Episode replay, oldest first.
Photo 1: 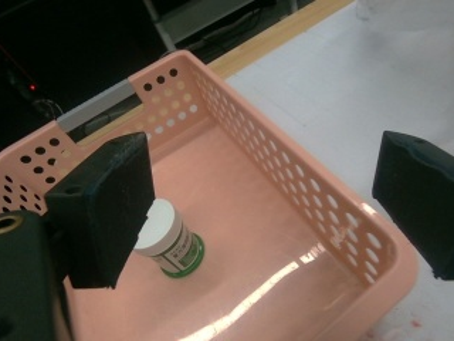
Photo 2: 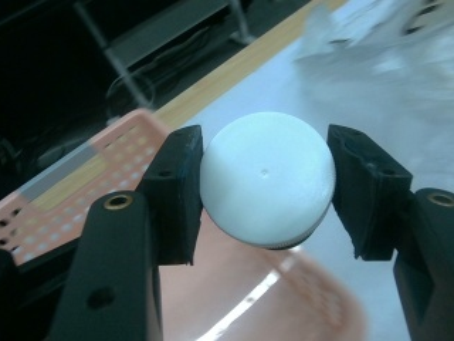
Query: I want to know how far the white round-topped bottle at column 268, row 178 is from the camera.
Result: about 9.6 cm
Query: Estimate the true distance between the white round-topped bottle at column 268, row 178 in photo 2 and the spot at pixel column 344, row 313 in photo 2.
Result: about 11.1 cm
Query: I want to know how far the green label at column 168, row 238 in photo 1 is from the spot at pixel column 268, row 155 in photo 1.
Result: about 9.2 cm
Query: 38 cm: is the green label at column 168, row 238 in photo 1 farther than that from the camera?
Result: no
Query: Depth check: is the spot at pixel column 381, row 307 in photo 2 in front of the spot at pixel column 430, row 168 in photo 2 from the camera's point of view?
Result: yes
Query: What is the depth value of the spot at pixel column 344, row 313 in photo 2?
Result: about 16.1 cm
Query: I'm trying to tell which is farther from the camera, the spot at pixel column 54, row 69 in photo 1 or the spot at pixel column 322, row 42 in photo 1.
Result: the spot at pixel column 54, row 69 in photo 1
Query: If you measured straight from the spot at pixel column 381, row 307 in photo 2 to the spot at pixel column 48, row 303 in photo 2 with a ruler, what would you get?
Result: about 22.2 cm
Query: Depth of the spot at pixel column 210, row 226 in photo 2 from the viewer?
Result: about 30.8 cm
